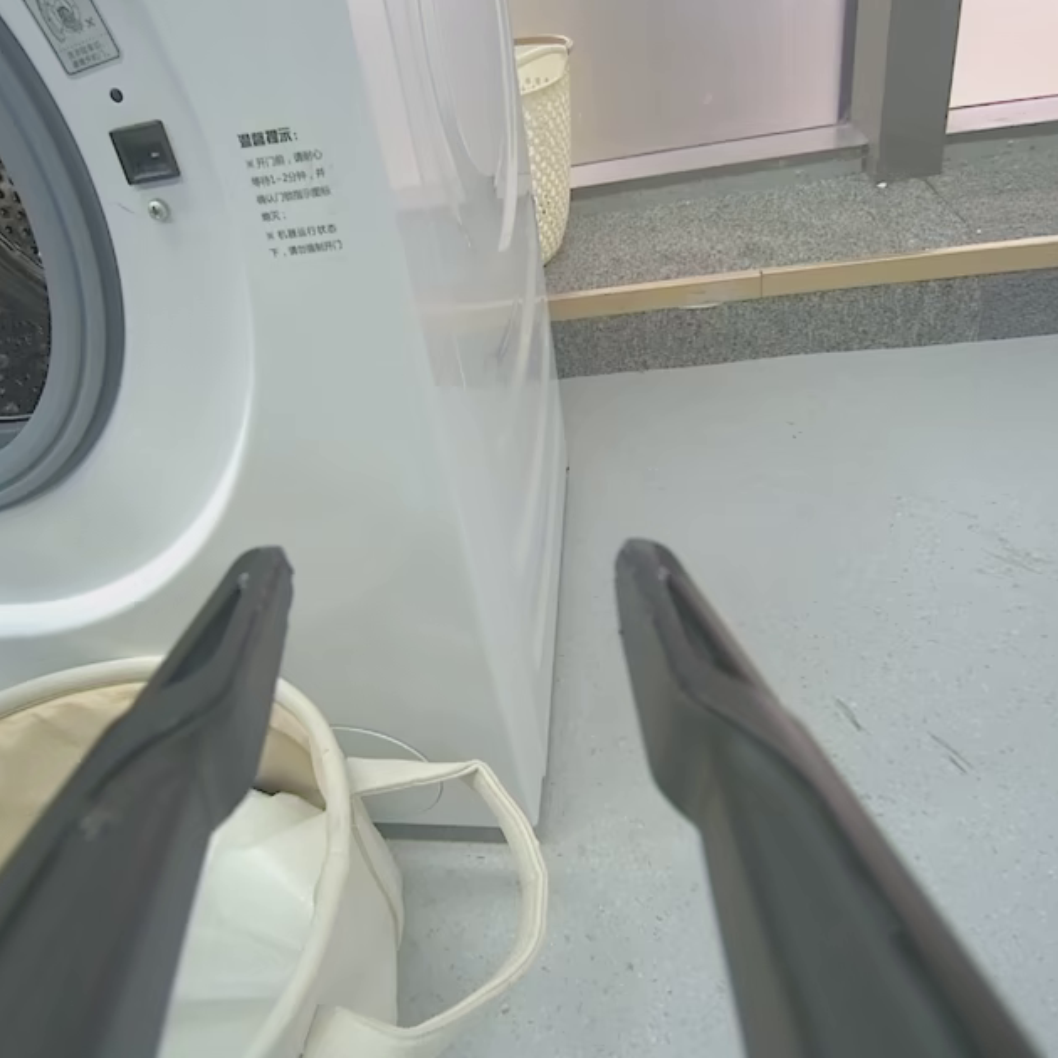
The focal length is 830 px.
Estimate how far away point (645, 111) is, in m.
1.22
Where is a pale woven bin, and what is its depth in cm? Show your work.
Location: (543, 52)
Opposite edges: (542, 37), (548, 258)
Size in the image = sqrt((548 - 542)^2 + (258 - 37)^2) = 221 px
Real size ≈ 26.4 cm
Distance = focal length * real size / size in the image = 830 * 26.4 / 221 = 99.1 cm
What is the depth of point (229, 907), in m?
0.46
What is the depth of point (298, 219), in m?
0.32
